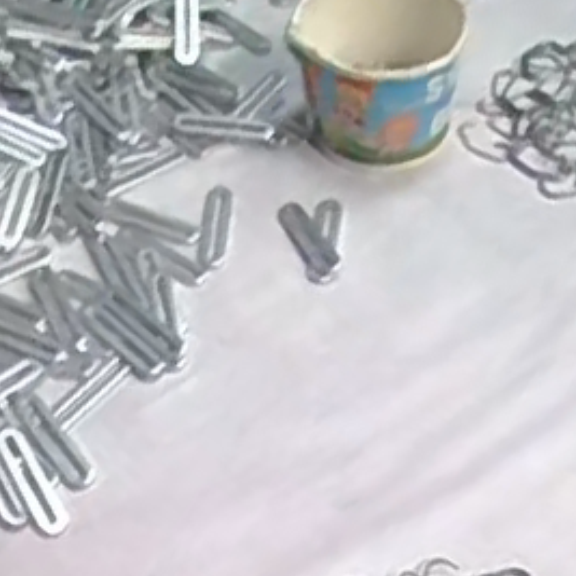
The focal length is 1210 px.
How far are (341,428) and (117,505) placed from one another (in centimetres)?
11.3

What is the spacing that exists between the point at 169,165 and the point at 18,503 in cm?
22.9

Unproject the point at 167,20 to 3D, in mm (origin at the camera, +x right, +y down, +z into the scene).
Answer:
(-72, -160, 749)

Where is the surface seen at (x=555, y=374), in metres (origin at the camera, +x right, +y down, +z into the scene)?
(0.131, 0.042, 0.590)

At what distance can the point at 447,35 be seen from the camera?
69.1 centimetres

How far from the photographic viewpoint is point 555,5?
2.634 feet

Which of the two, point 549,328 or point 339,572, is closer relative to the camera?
point 339,572

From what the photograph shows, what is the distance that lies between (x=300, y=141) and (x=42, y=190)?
0.148m

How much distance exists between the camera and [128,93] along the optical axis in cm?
72.0

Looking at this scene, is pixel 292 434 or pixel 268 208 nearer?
pixel 292 434

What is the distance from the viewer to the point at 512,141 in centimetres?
70.4

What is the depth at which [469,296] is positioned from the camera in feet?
2.049

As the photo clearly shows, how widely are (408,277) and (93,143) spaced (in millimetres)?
198

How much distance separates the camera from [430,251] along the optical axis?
2.124 ft

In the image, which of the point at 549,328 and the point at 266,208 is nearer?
the point at 549,328

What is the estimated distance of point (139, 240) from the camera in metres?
0.656

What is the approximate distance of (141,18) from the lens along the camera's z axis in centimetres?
74.5

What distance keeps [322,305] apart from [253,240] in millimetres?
55

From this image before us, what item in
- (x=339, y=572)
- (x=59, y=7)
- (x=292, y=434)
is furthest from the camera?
(x=59, y=7)

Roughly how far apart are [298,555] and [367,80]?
255mm

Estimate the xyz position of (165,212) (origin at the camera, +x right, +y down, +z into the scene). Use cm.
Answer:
(-6.7, -4.1, 67.2)

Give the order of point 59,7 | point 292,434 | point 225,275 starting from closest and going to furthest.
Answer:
1. point 292,434
2. point 225,275
3. point 59,7

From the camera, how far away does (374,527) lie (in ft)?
1.776
